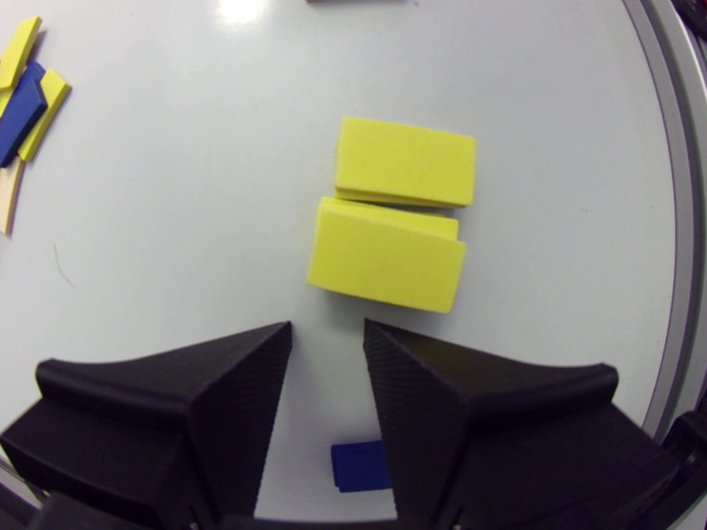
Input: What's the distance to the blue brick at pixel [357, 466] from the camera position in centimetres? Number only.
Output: 11.5
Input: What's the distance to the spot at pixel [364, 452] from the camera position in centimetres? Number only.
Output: 11.7
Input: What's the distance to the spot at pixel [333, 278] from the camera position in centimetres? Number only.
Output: 9.0
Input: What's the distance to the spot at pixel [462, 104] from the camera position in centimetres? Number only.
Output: 10.7
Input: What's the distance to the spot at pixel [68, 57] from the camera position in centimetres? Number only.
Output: 8.9
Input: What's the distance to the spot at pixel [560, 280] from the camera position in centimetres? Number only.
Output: 11.9
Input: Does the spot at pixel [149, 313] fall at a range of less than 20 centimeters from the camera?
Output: yes
